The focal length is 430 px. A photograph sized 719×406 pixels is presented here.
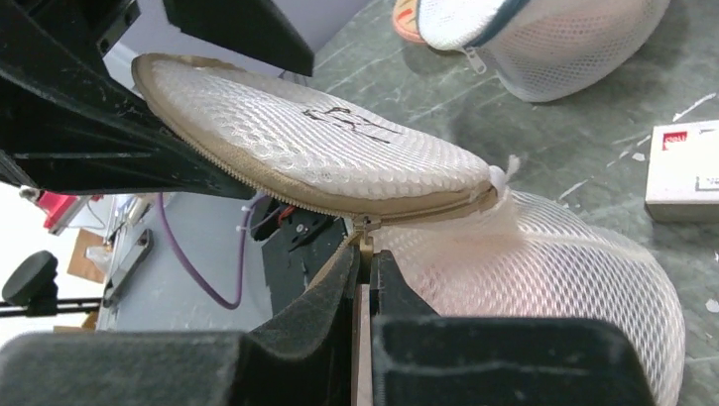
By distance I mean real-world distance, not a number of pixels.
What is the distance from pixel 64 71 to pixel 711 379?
0.318 m

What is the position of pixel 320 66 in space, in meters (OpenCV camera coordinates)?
(-0.061, -0.219, 0.695)

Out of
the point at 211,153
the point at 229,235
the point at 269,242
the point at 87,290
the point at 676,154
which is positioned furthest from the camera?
the point at 87,290

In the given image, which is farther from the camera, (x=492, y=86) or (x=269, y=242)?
(x=269, y=242)

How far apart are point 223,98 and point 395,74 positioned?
0.427 m

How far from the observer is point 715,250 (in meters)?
0.240

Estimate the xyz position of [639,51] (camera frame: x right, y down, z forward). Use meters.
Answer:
(0.226, -0.122, 0.330)

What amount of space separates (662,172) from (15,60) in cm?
30.5

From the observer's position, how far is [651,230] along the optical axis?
0.882ft

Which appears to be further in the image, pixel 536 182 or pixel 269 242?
pixel 269 242

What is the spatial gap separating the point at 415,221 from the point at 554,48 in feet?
0.775

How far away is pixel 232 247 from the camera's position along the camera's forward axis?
24.07 inches

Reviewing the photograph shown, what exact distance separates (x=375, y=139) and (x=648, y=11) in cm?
25.6

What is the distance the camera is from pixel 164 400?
0.032m

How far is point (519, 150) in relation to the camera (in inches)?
14.43

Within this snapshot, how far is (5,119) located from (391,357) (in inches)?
6.54

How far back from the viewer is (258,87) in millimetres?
172

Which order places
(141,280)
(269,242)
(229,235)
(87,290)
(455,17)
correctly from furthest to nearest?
(87,290) → (141,280) → (229,235) → (269,242) → (455,17)

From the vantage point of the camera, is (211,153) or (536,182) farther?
(536,182)

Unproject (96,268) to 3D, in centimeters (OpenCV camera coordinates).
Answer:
(-182.3, 45.9, 309.5)

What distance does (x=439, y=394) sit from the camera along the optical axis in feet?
0.101

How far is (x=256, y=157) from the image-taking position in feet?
0.441

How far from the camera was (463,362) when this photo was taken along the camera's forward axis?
0.032 m
